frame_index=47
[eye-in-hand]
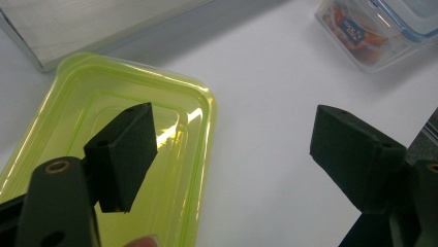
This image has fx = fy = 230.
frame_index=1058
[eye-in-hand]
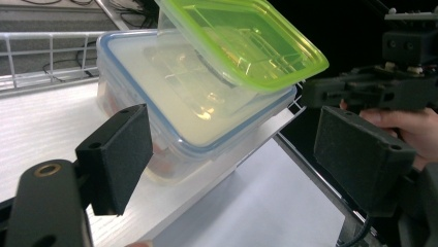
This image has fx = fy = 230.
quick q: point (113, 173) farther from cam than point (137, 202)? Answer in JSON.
{"estimate": false}
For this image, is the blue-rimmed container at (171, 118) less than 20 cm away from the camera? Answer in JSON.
{"estimate": true}
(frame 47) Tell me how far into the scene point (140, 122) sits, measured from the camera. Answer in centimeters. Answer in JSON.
{"estimate_cm": 9.2}
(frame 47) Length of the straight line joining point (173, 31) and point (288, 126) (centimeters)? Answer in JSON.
{"estimate_cm": 16.1}
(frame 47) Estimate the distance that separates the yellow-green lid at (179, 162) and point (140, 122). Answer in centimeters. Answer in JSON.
{"estimate_cm": 6.5}
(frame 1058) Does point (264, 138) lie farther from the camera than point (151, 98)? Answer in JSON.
{"estimate": true}
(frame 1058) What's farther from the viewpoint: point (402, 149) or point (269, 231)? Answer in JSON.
{"estimate": "point (269, 231)"}
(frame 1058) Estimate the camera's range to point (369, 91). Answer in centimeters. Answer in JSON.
{"estimate_cm": 21.8}
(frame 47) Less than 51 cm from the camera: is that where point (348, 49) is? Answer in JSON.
{"estimate": true}
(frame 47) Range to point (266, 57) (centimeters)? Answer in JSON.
{"estimate_cm": 26.1}
